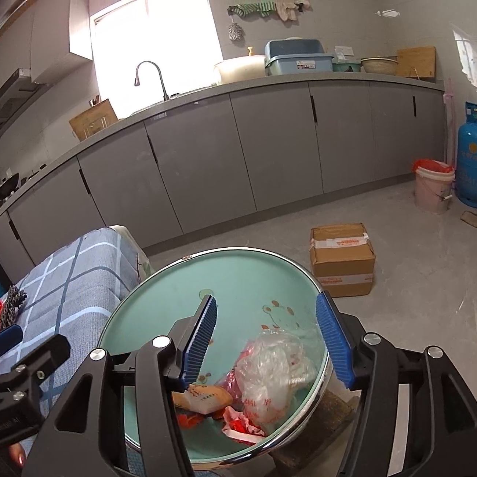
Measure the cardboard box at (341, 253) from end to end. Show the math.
Physical span ≈ 26.4 cm
Endpoints: (338, 224), (347, 297)
Span in pixels = √((347 - 338)² + (297 - 224)²) = 74 px
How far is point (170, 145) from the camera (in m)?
0.95
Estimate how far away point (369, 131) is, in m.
1.13
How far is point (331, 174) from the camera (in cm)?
122.4
